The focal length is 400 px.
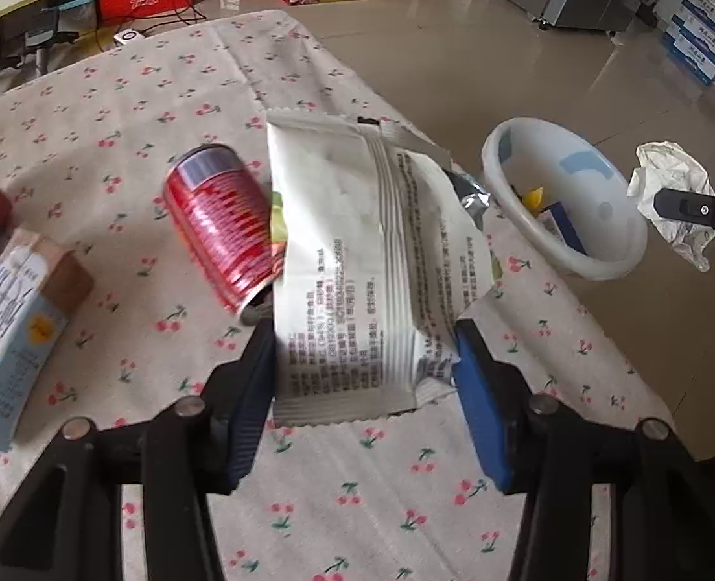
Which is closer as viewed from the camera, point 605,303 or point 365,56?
point 605,303

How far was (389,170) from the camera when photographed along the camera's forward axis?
111 mm

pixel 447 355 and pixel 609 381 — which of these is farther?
pixel 609 381

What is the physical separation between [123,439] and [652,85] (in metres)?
2.069

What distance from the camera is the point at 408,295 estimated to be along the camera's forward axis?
0.340ft

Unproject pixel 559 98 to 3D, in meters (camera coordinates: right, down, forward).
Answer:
(0.597, -0.542, 0.963)

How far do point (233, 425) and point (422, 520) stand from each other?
14.2 cm

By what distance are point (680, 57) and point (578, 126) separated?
214.4 cm

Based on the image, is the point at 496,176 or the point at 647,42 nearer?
the point at 496,176

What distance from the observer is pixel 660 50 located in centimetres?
170.9

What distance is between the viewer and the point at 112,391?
172 mm

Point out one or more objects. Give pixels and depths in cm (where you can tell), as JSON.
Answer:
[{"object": "cherry-print tablecloth", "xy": [187, 94], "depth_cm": 26.6}, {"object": "white snack wrapper", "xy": [369, 270], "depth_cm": 10.4}, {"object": "light blue carton", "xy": [2, 341]}, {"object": "basin", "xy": [621, 263], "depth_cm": 28.2}]

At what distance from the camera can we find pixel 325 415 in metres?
0.106

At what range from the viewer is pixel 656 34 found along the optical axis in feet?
6.363

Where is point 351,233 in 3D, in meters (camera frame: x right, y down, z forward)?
(-0.002, -0.015, 0.105)

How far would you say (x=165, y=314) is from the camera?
0.196 meters

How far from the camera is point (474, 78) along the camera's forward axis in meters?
0.910

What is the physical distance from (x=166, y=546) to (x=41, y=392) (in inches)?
7.18
